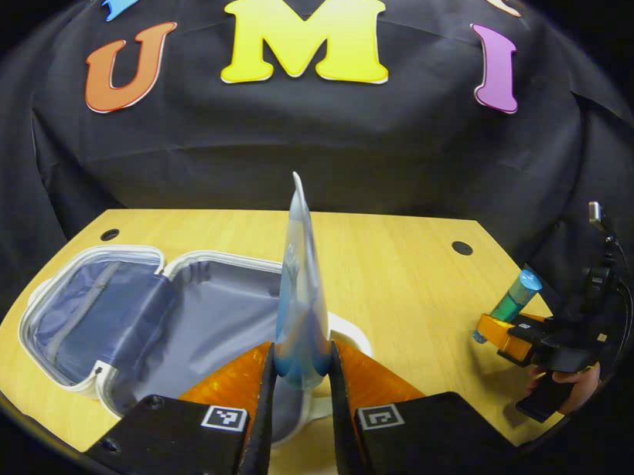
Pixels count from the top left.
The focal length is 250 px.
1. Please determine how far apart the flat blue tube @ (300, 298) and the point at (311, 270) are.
The real-world distance between the flat blue tube @ (300, 298) and the point at (311, 270) is approximately 13 mm.
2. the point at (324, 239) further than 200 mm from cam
yes
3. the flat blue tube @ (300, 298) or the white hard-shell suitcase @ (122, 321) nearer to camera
Between the flat blue tube @ (300, 298) and the white hard-shell suitcase @ (122, 321), the lens is nearest to the flat blue tube.
